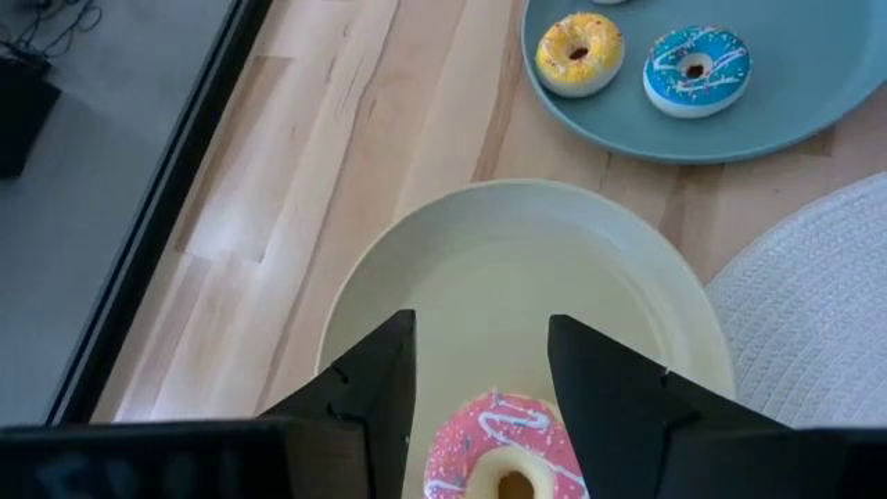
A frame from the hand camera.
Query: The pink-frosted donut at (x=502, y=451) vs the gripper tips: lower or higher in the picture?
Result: lower
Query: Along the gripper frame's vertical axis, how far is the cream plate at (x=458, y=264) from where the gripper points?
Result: down: 3.6 cm
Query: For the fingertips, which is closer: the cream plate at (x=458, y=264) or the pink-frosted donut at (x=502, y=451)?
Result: the pink-frosted donut
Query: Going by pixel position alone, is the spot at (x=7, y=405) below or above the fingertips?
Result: below
